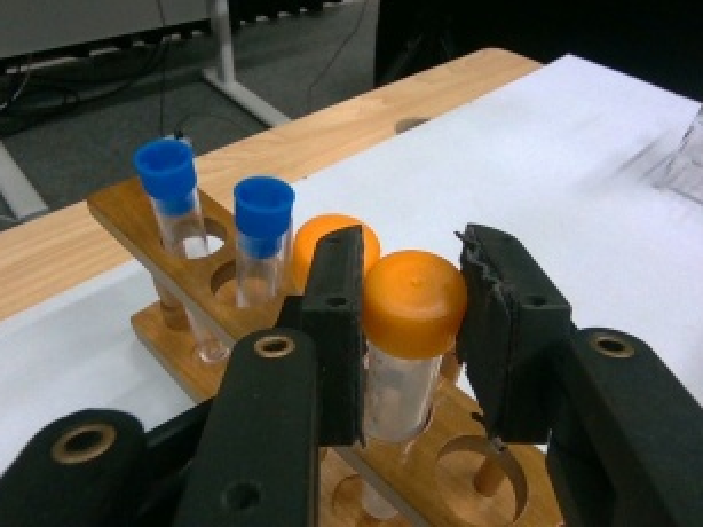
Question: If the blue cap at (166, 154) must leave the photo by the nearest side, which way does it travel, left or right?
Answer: left

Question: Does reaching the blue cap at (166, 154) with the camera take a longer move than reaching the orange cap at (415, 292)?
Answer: yes

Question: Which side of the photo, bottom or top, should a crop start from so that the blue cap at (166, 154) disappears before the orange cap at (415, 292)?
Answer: top

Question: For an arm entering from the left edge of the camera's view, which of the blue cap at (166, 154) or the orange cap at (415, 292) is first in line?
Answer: the blue cap

